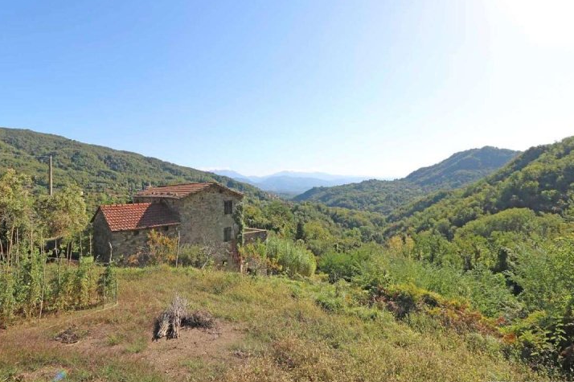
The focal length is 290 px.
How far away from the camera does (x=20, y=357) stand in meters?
5.40

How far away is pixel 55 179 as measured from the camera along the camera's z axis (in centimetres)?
5672

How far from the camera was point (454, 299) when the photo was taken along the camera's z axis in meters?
9.56

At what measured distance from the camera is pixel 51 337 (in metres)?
6.50

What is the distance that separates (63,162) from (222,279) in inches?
3363

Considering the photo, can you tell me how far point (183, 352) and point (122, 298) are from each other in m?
4.24

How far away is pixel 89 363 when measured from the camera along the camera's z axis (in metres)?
5.42

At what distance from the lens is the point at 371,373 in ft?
17.3

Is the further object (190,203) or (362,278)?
(190,203)

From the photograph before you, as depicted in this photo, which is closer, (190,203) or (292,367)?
(292,367)

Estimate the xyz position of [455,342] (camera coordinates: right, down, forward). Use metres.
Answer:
(3.75, 3.39, 6.71)

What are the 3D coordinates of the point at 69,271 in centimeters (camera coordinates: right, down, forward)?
(-632, 234, 842)

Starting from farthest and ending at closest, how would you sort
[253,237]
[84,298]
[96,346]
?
[253,237], [84,298], [96,346]

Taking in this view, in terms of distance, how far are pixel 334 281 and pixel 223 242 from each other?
753 centimetres

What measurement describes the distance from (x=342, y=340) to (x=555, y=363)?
12.7ft

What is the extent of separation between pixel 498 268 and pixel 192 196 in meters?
22.8

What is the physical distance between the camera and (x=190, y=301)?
29.9 feet

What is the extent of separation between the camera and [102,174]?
77.2 m

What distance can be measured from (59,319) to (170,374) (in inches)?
176

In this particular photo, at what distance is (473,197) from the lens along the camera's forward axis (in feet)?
231

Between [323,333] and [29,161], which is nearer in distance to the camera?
[323,333]

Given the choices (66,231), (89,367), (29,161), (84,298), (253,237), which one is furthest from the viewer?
(29,161)

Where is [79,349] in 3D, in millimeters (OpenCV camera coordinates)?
(-4328, 3294, 6074)
